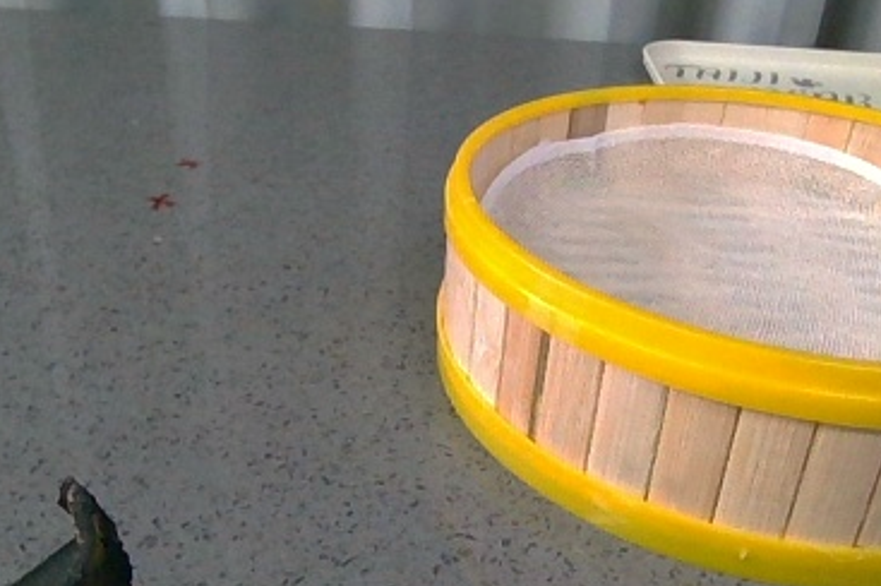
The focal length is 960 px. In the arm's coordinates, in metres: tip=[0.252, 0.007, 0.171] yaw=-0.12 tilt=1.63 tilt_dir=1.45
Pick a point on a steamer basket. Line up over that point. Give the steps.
Steamer basket: pixel (752, 459)
Going straight down, the gripper lands: below the image
Gap right in the image ≈ 0.072 m
Gap up in the image ≈ 0.118 m
Image right, in the arm's axes = (cos(yaw), sin(yaw)) = (cos(-0.12), sin(-0.12)) = (0.993, -0.120)
Image up, in the arm's axes = (-sin(yaw), cos(yaw)) = (0.120, 0.993)
Move = gap right × image right + gap up × image up = 0.072 × (0.993, -0.120) + 0.118 × (0.120, 0.993) = (0.086, 0.109) m
Target = tip + move = (0.252, 0.007) + (0.086, 0.109) = (0.338, 0.116) m
Distance to move = √(0.086² + 0.109²) = 0.139 m
Lined up to begin with (within 0.02 m)? 0.139 ≥ 0.02, so no
